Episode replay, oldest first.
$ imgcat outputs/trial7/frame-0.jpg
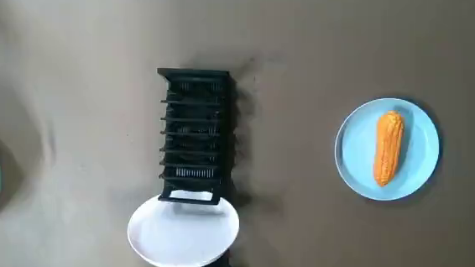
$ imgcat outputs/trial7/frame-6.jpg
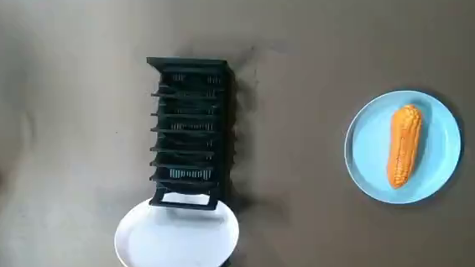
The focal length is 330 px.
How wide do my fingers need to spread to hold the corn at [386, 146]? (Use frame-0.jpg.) 4.0 cm
